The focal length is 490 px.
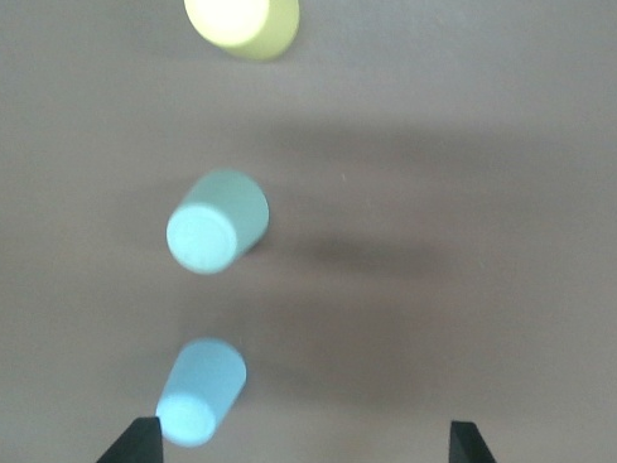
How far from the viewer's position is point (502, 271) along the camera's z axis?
453 millimetres

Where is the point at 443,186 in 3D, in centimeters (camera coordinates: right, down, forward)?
(12.1, -4.1, 43.4)

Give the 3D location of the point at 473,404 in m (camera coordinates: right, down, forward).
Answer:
(0.177, 0.186, 0.503)

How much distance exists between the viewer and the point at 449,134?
1.375ft

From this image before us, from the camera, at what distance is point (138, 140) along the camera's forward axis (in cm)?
45.3

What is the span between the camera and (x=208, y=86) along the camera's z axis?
430mm

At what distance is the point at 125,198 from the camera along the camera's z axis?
1.550 ft

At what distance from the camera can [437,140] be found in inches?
16.62

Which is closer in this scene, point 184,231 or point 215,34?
point 215,34

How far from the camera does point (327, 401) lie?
0.522 m

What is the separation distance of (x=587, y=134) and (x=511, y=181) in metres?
0.073

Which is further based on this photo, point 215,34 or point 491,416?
point 491,416

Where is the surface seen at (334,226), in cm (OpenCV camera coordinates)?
(2.5, -0.4, 45.8)

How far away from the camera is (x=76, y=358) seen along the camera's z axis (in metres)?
0.539

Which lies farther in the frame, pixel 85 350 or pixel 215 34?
pixel 85 350

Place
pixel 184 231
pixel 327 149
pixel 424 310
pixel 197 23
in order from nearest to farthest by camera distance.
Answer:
pixel 197 23 < pixel 184 231 < pixel 327 149 < pixel 424 310

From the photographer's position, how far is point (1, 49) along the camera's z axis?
44.0 cm

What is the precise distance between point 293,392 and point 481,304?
0.220 metres

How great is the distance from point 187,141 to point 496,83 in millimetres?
272

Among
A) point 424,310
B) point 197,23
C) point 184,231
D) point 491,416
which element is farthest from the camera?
point 491,416

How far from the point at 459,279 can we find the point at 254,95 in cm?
25.4

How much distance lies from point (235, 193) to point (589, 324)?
1.194ft

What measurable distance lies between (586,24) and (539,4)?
0.136 feet
